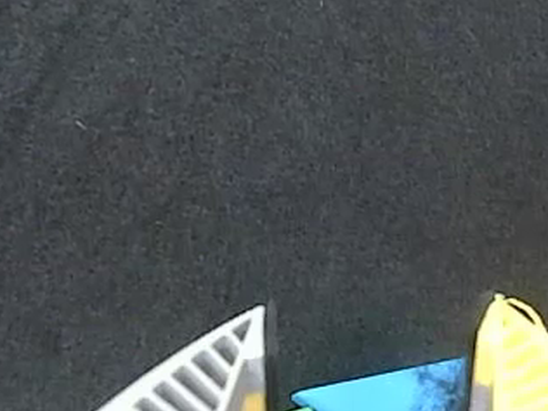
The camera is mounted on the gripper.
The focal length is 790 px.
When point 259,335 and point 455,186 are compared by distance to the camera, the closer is point 259,335.
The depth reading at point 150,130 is 20.0 cm.
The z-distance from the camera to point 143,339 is 18.2 cm.
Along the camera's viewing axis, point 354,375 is 18.7 cm out.
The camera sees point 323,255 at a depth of 19.6 cm.
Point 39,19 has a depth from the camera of 20.6 cm.
